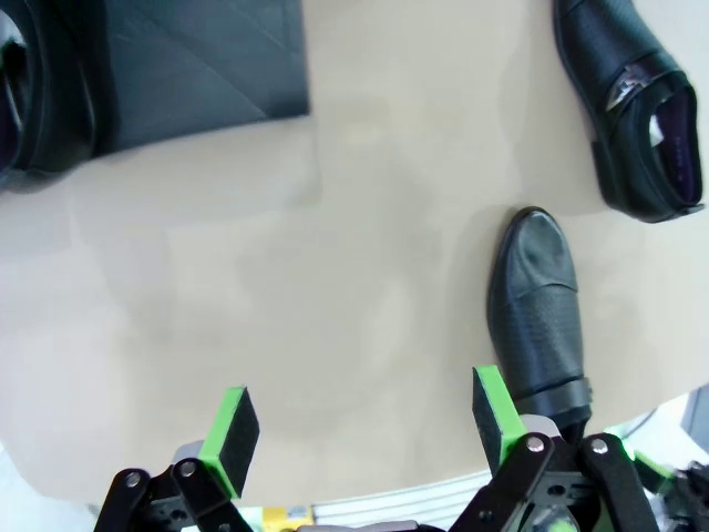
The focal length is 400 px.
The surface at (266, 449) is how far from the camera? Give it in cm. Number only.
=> 36.7
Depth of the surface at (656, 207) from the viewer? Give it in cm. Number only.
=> 26.5
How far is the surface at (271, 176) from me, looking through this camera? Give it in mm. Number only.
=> 302
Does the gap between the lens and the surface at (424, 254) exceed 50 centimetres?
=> nope
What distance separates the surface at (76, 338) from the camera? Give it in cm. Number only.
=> 31.8
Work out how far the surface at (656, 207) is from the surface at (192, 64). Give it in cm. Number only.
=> 36.2
